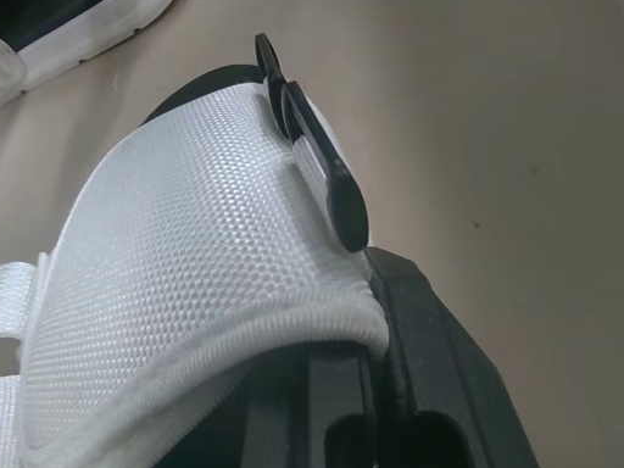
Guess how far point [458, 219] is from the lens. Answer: 14.3 centimetres
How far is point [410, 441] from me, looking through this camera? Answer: 6.0 centimetres
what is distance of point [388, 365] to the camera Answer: 6.4 centimetres
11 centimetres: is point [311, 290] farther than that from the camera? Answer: no
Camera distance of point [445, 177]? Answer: 15.2 centimetres
